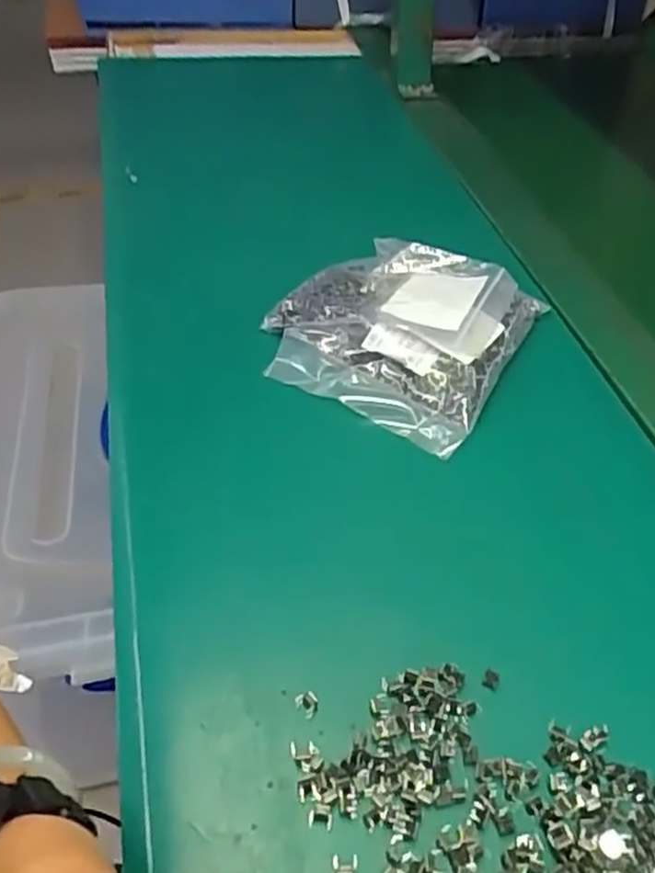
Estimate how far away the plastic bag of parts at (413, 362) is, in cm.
47.4
